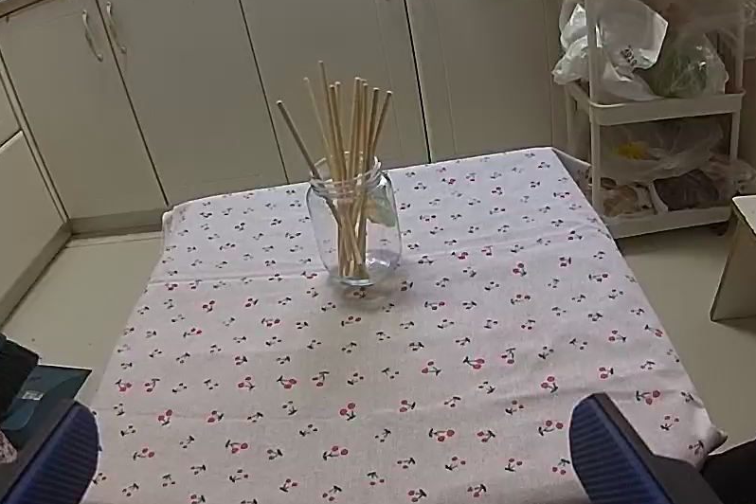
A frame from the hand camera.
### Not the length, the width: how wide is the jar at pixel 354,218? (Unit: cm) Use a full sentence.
A grasp on the jar at pixel 354,218 requires a jaw opening of about 8.3 cm.

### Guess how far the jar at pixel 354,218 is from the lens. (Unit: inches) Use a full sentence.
The jar at pixel 354,218 is at a depth of 21.5 in.

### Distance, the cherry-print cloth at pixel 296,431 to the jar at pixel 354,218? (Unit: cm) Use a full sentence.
The vector from the cherry-print cloth at pixel 296,431 to the jar at pixel 354,218 has a length of 20.7 cm.

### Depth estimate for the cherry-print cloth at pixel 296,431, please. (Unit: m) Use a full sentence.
The cherry-print cloth at pixel 296,431 is at a depth of 0.442 m.

